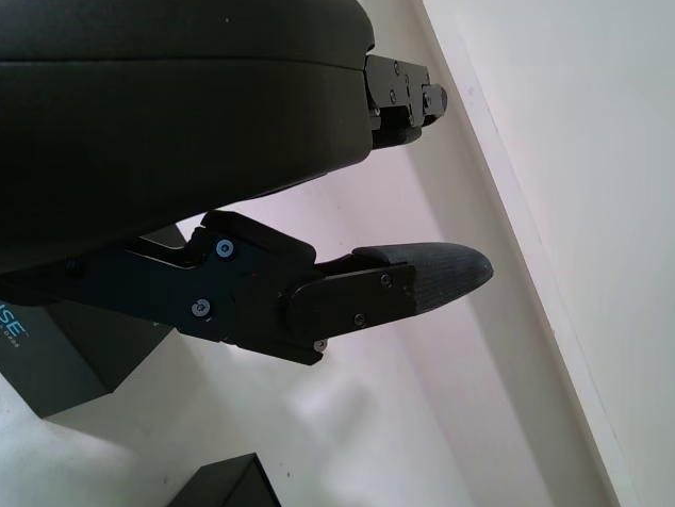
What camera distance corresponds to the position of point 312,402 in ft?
1.090

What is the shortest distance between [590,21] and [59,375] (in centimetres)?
47.6

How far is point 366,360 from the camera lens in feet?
1.388

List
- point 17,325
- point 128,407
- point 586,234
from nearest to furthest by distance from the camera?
point 17,325 → point 128,407 → point 586,234

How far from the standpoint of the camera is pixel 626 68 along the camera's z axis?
0.381 m

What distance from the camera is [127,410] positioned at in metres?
0.197

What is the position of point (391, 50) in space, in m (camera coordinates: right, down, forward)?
(0.055, -0.207, 0.421)

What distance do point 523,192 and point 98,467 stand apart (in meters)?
0.415

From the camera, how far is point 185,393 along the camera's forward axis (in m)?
0.231

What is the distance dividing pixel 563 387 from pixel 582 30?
37.5 cm

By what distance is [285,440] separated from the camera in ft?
0.965

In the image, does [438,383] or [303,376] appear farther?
[438,383]

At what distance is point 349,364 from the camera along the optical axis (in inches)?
15.46

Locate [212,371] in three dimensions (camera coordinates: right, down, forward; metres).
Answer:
(-0.076, 0.071, 0.252)

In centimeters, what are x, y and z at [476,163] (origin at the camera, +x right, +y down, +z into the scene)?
(14.1, -9.1, 42.1)

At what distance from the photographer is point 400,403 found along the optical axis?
18.37 inches

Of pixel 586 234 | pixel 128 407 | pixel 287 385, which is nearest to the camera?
pixel 128 407

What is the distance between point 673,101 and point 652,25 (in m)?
0.071

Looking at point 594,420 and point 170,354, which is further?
point 594,420

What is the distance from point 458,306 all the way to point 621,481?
0.861ft

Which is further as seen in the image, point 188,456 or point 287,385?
point 287,385

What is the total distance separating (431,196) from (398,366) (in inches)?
7.80

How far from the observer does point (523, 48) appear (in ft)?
1.288
